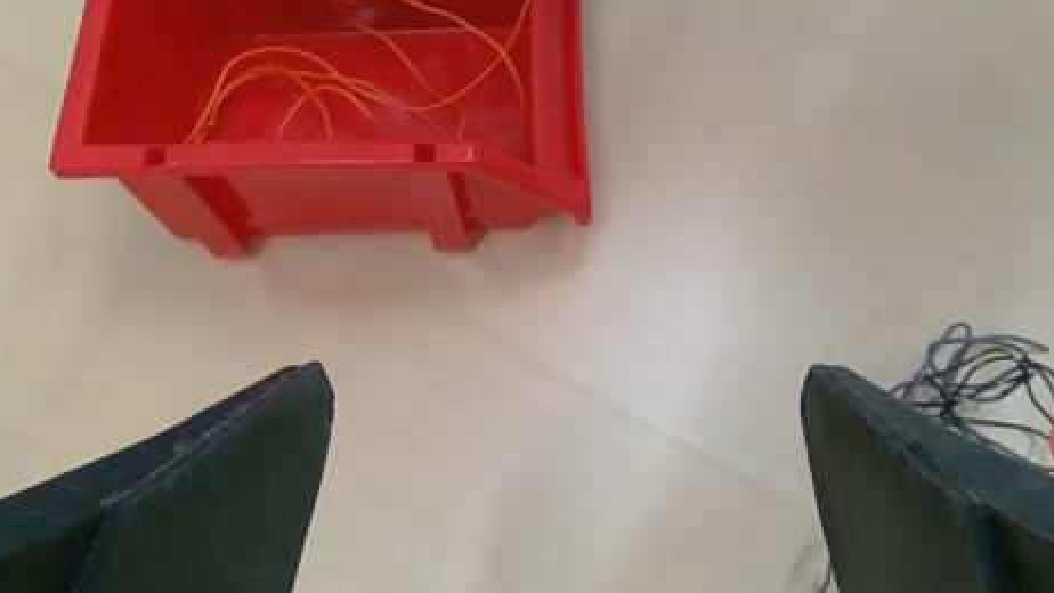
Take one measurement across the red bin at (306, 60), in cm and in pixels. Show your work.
True span ≈ 18.4 cm
Opposite edges: (69, 77), (579, 62)
Apparent span = √((579 − 69)² + (77 − 62)²) = 510 px
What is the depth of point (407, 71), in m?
0.39
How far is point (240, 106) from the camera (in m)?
0.38
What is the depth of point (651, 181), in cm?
37.7
